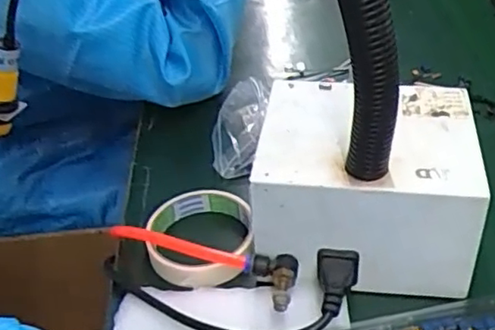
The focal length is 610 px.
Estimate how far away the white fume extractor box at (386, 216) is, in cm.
46.1
